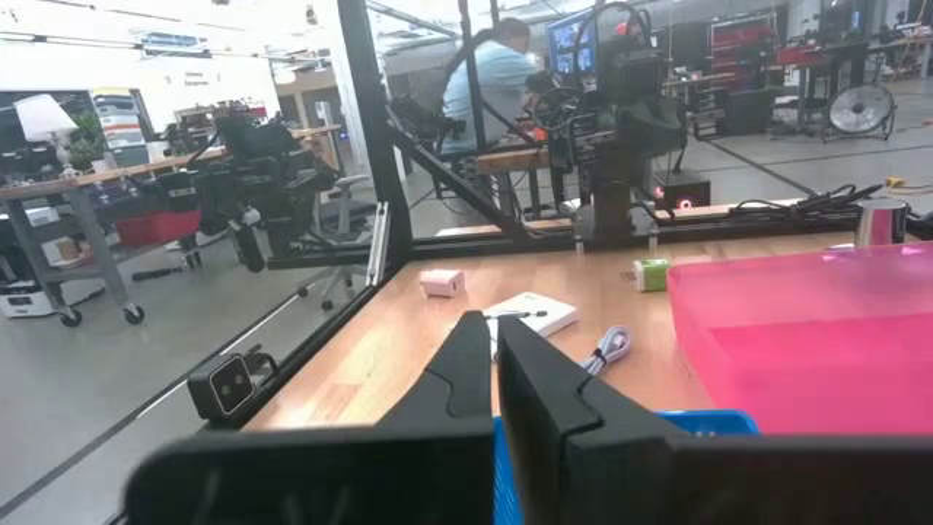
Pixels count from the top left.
To grasp the blue bin at (701, 422), the jaws have to slide right.
On the wrist cam picture, the blue bin at (701, 422) is away from where the fingers aim, vertically, by 129 mm down.
